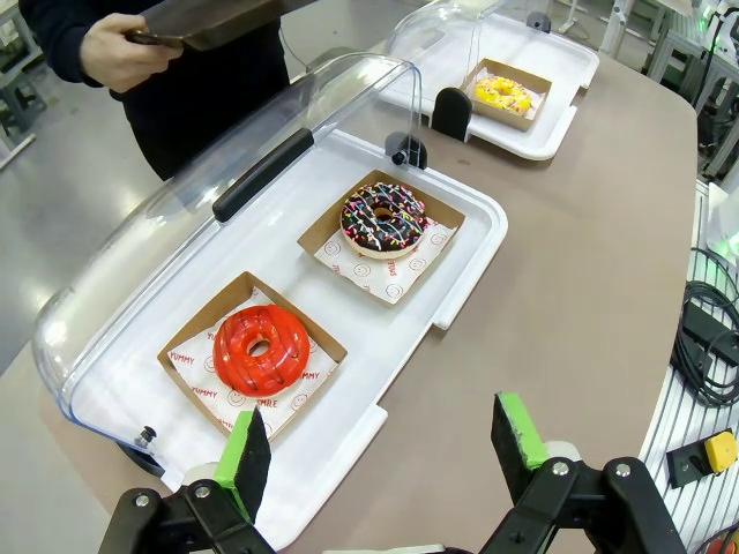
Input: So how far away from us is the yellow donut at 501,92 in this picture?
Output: 23.3 inches, roughly.
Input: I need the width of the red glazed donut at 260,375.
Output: About 3.6 inches across.
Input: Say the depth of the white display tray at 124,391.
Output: 14.8 inches.
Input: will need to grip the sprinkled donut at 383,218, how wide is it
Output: Maybe 3.5 inches.
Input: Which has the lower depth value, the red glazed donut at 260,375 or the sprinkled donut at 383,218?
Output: The nearer one is the red glazed donut.
